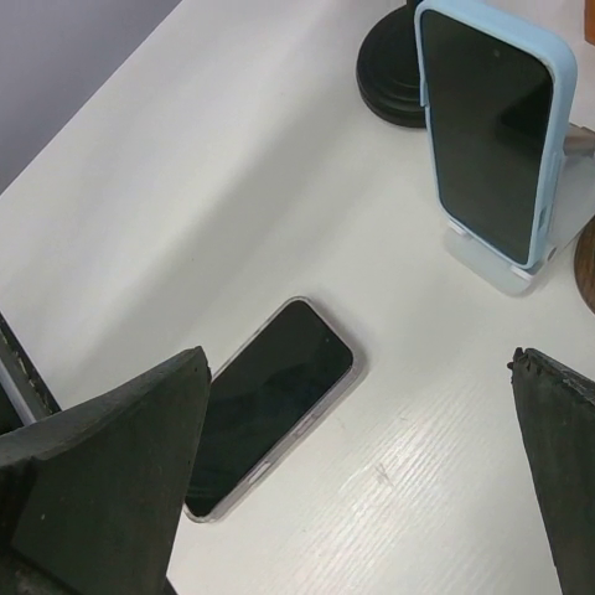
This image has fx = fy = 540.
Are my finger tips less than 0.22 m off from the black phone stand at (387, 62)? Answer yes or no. No.
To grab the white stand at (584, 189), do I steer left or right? Right.
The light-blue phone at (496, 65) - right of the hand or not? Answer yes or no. Yes.
